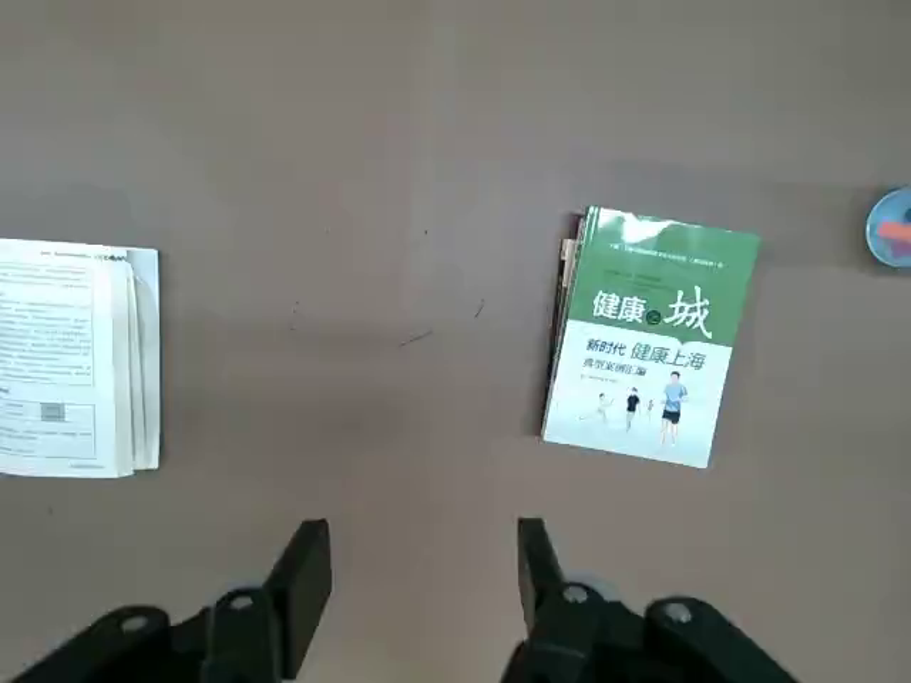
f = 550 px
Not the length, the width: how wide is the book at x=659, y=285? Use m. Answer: 0.176 metres
